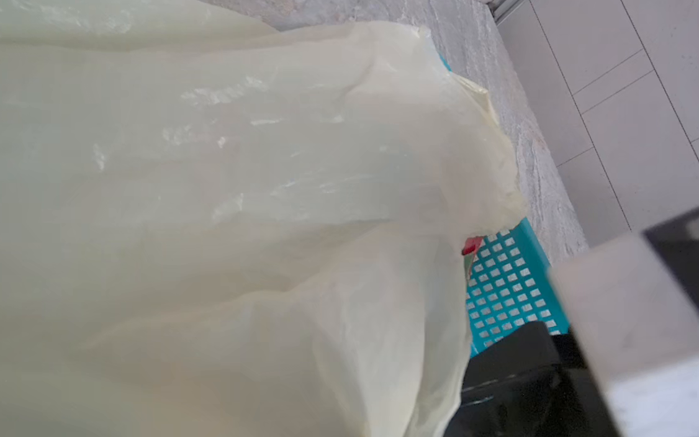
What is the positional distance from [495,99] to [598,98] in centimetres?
21.8

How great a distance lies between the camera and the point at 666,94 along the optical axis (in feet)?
2.115

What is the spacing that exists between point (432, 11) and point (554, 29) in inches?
10.95

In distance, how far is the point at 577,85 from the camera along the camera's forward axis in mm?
744

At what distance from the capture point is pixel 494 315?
430 millimetres

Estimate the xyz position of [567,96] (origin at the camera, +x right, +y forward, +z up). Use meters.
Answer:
(0.404, 0.757, 0.210)

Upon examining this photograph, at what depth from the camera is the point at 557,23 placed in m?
0.756

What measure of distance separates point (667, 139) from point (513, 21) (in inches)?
13.69

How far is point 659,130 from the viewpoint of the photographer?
65.6 centimetres

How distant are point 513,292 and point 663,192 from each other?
1.442ft

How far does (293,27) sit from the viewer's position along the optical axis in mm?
455

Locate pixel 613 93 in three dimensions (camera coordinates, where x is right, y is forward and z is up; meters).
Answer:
(0.454, 0.701, 0.200)

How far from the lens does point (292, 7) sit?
1.525 ft

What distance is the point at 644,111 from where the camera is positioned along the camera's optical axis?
0.670m

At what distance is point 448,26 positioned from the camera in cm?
65.6

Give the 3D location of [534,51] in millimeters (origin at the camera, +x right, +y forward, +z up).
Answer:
(356, 791, 298)
